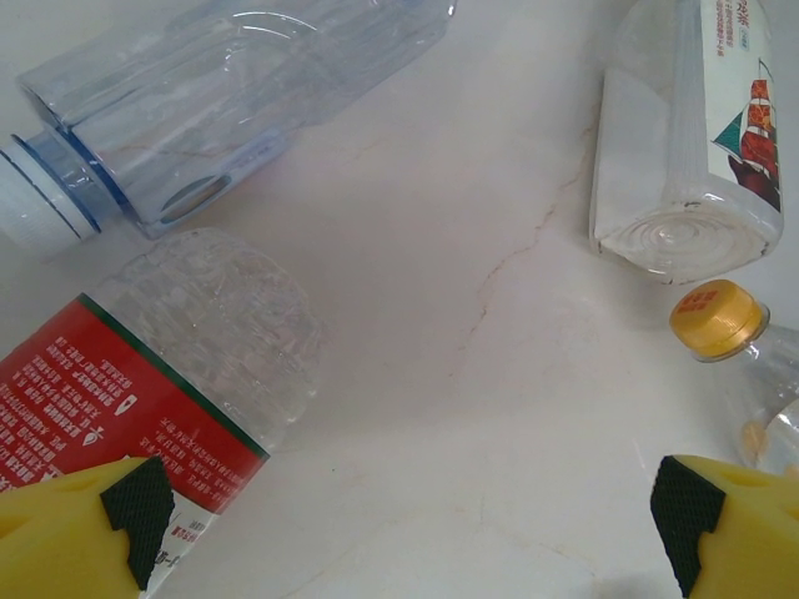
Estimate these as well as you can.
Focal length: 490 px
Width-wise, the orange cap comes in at 3 cm.
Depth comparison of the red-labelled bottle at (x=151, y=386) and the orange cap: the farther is the orange cap.
